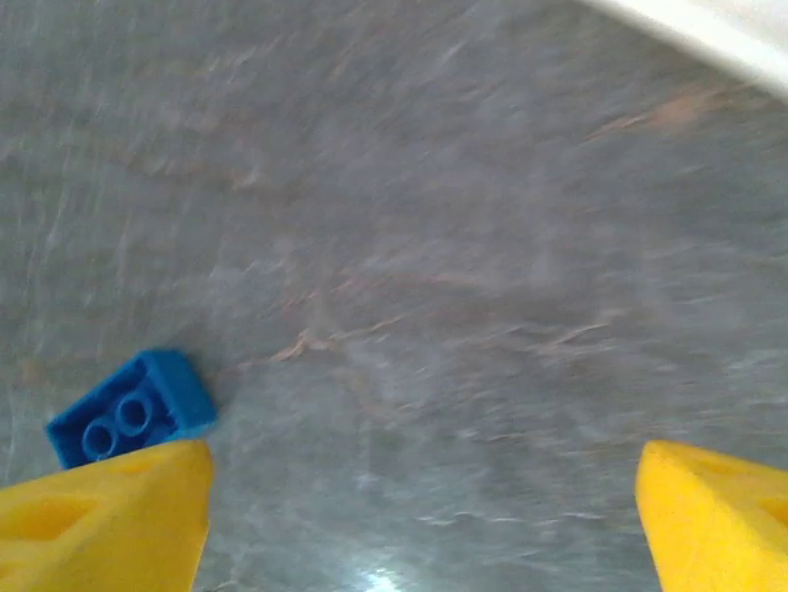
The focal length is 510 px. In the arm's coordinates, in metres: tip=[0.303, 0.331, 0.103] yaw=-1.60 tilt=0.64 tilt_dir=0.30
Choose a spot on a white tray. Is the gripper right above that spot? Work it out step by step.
White tray: at (757, 18)
Spot straight below the gripper: (482, 413)
Offset right in the picture ~ 0.079 m
Offset up in the picture ~ 0.106 m
Picture right, in the arm's axes = (cos(yaw), sin(yaw)) = (cos(-1.60), sin(-1.60)) = (-0.029, -1.000)
Picture up, in the arm's axes = (-sin(yaw), cos(yaw)) = (1.000, -0.029)
Move = offset right * picture right + offset up * picture up = 0.079 * (-0.029, -1.000) + 0.106 * (1.000, -0.029) = (0.104, -0.082) m
Target = tip + move = (0.303, 0.331) + (0.104, -0.082) = (0.407, 0.249) m
Length of the move = sqrt(0.104**2 + (-0.082)**2) = 0.132 m
Lined up (within 0.02 m)? 0.132 >= 0.02, so no
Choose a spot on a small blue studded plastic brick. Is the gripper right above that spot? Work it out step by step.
Small blue studded plastic brick: at (155, 401)
Spot straight below the gripper: (482, 413)
Offset right in the picture ~ -0.109 m
Offset up in the picture ~ 0.003 m
Picture right, in the arm's axes = (cos(yaw), sin(yaw)) = (cos(-1.60), sin(-1.60)) = (-0.029, -1.000)
Picture up, in the arm's axes = (-sin(yaw), cos(yaw)) = (1.000, -0.029)
Move = offset right * picture right + offset up * picture up = -0.109 * (-0.029, -1.000) + 0.003 * (1.000, -0.029) = (0.006, 0.109) m
Target = tip + move = (0.303, 0.331) + (0.006, 0.109) = (0.309, 0.440) m
Length of the move = sqrt(0.006**2 + 0.109**2) = 0.109 m
Lined up (within 0.02 m)? 0.109 >= 0.02, so no
